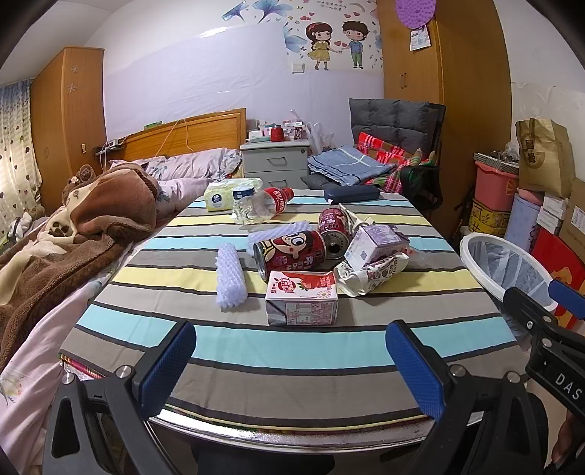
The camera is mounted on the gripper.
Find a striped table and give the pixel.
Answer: column 294, row 349
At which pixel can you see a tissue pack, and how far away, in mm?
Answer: column 228, row 194, 509mm
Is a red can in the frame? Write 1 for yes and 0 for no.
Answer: 1
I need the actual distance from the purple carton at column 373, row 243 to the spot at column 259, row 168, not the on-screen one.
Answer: 1157mm
